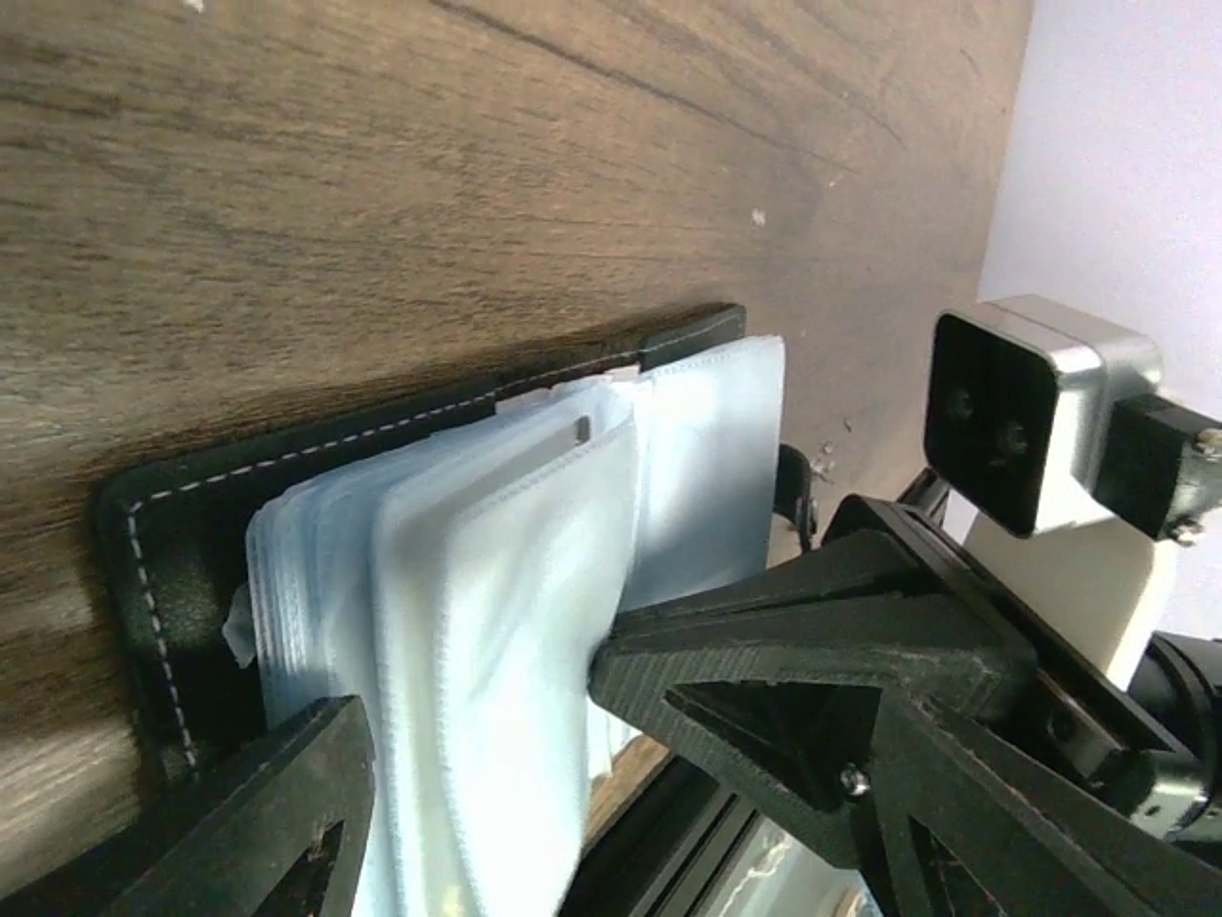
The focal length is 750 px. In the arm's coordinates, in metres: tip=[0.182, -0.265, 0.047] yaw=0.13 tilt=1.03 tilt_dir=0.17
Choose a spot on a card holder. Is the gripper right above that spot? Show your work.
Card holder: pixel (172, 516)
Where the gripper would land: (471, 672)
Error right in the picture ≈ -0.028 m
Error up in the picture ≈ 0.034 m
Picture right, in the arm's axes = (cos(yaw), sin(yaw)) = (cos(0.13), sin(0.13)) = (0.992, 0.130)
Picture up, in the arm's axes = (-sin(yaw), cos(yaw)) = (-0.130, 0.992)
Move = error right · picture right + error up · picture up = -0.028 · (0.992, 0.130) + 0.034 · (-0.130, 0.992) = (-0.032, 0.030) m
Target = tip + move = (0.182, -0.265) + (-0.032, 0.030) = (0.150, -0.235) m
Length of the move = √((-0.032)² + 0.030²) = 0.044 m
Lined up (within 0.02 m)? 0.044 ≥ 0.02, so no
